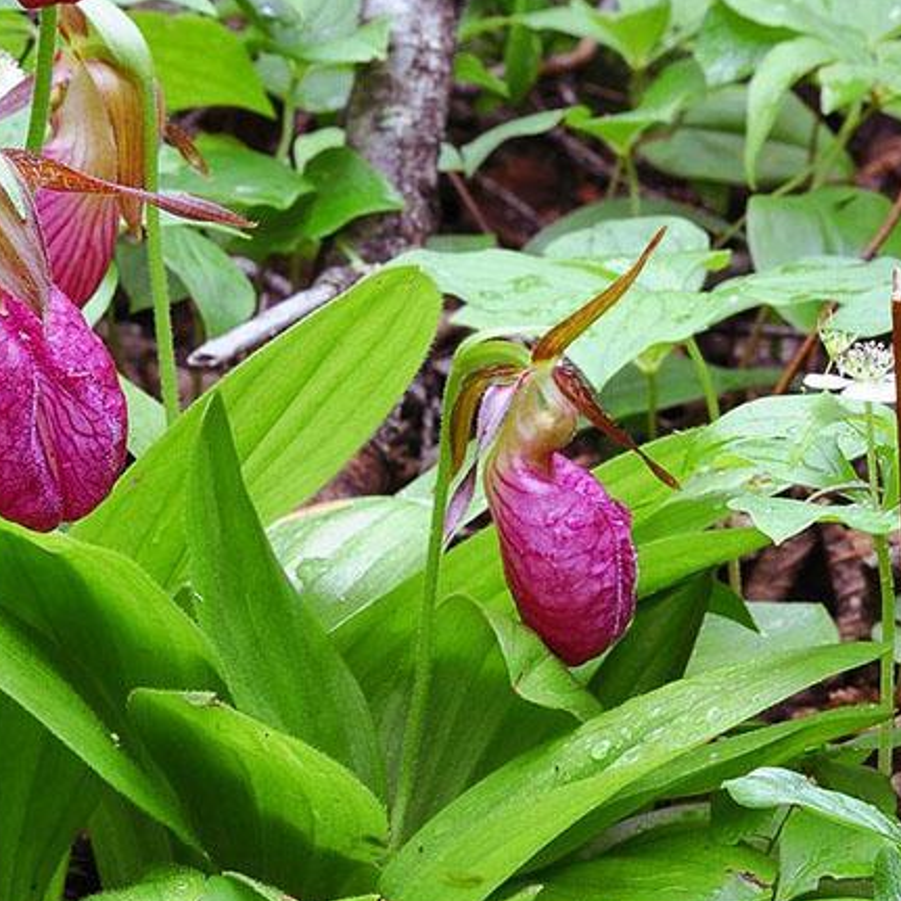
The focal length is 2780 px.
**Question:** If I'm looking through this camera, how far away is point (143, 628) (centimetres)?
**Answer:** The z-distance from the camera to point (143, 628) is 73.0 centimetres.

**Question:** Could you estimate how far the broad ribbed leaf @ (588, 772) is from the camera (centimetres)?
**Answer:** The broad ribbed leaf @ (588, 772) appears at a camera distance of 73.2 centimetres.

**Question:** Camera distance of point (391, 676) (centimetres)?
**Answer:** From the lens, point (391, 676) is about 81.0 centimetres away.

